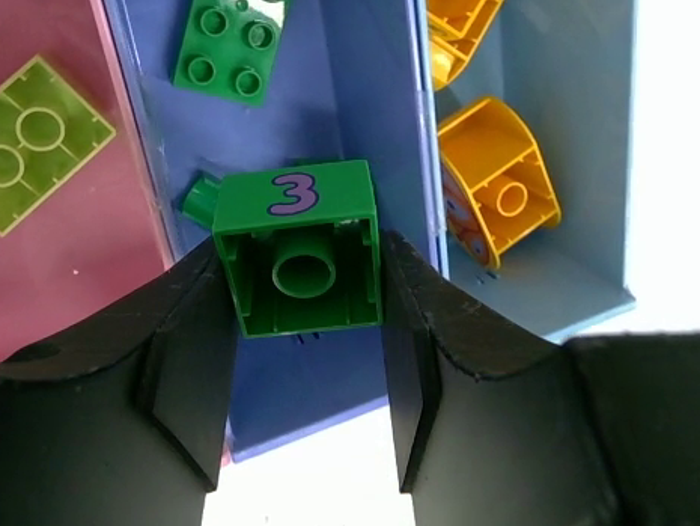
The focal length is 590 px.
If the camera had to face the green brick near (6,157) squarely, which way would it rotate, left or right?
left

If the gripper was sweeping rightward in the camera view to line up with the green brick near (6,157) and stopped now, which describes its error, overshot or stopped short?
overshot

